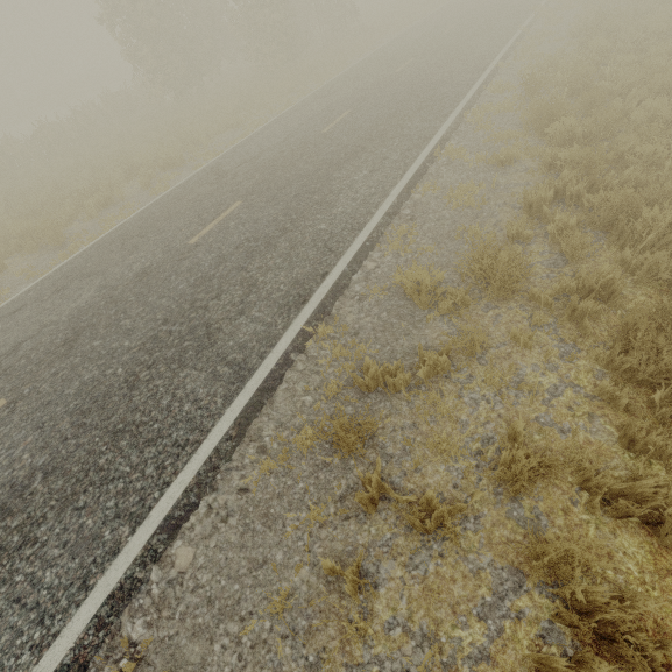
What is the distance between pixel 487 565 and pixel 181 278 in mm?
6309

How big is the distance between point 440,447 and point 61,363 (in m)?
5.79

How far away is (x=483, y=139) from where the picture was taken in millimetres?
8675

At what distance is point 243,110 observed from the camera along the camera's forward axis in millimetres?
17343

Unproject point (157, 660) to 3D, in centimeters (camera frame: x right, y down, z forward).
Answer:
(-145, 265, 307)

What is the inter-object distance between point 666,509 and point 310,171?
346 inches

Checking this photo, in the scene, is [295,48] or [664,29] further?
[295,48]

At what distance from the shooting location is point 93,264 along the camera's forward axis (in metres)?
8.36

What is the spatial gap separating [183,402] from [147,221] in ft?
21.8

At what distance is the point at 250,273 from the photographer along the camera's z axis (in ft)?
21.3

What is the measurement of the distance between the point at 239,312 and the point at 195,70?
22781 millimetres

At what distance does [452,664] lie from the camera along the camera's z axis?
2.63 meters

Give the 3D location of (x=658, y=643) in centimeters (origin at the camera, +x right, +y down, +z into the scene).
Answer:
(220, 210, 253)

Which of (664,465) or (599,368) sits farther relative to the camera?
(599,368)

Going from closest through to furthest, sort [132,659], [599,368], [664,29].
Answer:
1. [132,659]
2. [599,368]
3. [664,29]

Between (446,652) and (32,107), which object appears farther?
(32,107)

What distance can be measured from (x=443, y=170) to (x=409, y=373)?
226 inches

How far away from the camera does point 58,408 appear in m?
5.15

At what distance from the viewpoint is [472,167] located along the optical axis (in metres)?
7.82

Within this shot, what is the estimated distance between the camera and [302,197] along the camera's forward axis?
817 cm

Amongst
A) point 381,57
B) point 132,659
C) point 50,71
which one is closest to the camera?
point 132,659

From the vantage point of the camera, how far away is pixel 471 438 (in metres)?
3.73
